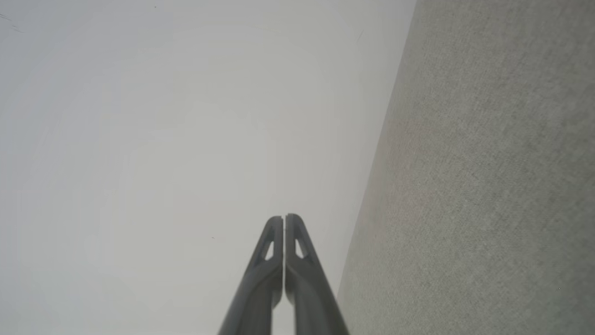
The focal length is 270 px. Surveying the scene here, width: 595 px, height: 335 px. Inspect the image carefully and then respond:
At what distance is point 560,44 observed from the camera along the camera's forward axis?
13.7 centimetres

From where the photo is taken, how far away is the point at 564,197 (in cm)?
13.2

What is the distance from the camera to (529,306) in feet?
0.481

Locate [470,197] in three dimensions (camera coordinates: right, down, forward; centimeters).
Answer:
(11.9, 2.1, 19.5)

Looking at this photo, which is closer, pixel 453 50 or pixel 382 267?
pixel 453 50

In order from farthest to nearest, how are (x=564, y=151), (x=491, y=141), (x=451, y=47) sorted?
(x=451, y=47) > (x=491, y=141) > (x=564, y=151)

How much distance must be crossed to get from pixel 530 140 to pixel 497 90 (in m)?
0.042

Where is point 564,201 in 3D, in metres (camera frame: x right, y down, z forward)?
(0.126, 0.016, 0.132)

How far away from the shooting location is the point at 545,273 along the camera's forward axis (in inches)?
5.50

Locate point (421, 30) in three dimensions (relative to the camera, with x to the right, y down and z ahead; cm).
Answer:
(12.8, -14.2, 29.5)

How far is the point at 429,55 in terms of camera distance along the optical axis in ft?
0.886

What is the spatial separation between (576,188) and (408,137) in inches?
6.99

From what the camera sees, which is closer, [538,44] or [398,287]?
[538,44]

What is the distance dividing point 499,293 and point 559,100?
0.366 feet

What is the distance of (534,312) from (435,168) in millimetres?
123

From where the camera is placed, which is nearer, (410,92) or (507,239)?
(507,239)

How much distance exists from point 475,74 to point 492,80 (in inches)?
0.78

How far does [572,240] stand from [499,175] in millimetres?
52

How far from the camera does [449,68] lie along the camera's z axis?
231mm

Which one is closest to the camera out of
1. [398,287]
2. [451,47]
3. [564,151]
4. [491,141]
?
[564,151]

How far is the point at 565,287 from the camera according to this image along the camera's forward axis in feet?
0.425

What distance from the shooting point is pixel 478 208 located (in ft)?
0.610

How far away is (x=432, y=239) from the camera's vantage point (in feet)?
0.776
